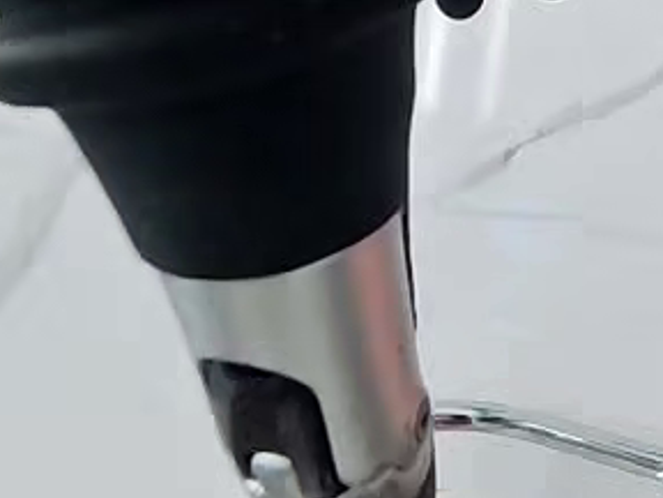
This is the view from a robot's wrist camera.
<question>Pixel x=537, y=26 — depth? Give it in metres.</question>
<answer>About 0.513 metres.</answer>
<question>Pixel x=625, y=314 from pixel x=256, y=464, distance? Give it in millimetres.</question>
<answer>Somewhere around 486 millimetres.</answer>
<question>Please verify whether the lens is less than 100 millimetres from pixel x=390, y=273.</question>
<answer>Yes</answer>
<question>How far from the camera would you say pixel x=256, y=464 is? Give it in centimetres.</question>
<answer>Approximately 7.8 centimetres.</answer>
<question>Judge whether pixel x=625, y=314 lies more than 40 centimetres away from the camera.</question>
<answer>Yes</answer>
